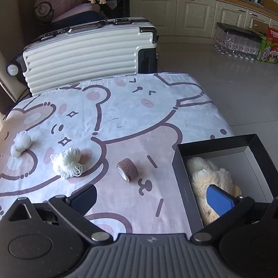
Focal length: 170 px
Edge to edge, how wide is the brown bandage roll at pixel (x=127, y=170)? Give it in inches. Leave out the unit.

1.3

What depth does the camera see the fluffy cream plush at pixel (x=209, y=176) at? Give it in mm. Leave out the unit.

270

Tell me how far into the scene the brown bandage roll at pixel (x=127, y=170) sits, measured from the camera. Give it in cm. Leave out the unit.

31.3

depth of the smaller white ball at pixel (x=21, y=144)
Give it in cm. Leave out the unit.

35.4

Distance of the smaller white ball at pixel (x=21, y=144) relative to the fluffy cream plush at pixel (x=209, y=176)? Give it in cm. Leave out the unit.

44.3

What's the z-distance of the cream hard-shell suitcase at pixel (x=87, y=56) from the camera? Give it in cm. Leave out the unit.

48.3

